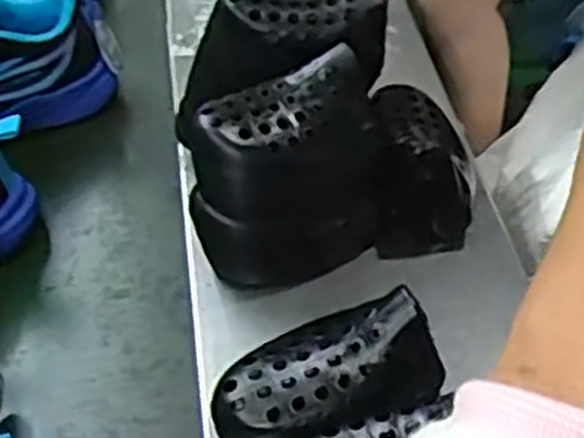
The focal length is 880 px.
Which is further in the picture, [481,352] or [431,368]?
[481,352]

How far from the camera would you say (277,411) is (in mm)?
515

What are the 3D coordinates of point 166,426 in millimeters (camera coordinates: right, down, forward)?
(-82, 136, 582)

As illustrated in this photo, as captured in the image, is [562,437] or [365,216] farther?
[365,216]

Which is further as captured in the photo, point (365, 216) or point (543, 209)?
point (543, 209)

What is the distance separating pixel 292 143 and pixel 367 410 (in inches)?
7.14

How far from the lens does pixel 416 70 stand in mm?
1072

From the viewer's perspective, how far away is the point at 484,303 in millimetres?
625

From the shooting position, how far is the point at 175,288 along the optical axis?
0.68m

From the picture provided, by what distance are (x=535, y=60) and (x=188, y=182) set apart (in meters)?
1.57

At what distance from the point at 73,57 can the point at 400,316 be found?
459 millimetres

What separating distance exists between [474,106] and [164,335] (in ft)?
2.12

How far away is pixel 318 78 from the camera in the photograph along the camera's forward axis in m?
0.60

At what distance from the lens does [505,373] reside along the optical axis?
0.26 m

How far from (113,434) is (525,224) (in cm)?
49.2

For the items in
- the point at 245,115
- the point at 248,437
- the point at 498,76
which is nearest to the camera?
the point at 248,437

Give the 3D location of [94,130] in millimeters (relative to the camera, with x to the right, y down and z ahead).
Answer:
(-184, -83, 853)

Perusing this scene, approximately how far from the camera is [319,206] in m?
0.61

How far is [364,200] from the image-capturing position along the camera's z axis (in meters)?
0.62

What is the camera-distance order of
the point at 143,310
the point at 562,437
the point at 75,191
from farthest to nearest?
the point at 75,191
the point at 143,310
the point at 562,437

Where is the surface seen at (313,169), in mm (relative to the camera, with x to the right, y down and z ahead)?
(15, -34, 601)

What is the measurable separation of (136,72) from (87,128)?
0.08 metres

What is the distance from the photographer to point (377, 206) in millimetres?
630
